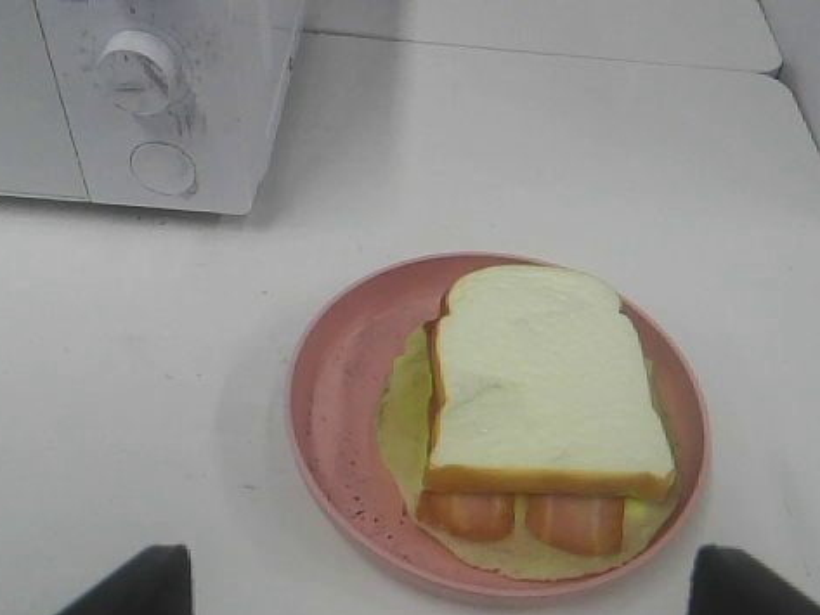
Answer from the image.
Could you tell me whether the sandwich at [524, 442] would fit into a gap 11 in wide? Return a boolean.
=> true
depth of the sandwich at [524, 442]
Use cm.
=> 38 cm
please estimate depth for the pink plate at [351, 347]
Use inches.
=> 18 in
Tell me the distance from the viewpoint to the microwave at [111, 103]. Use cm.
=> 46 cm
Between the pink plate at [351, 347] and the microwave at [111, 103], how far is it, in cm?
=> 18 cm
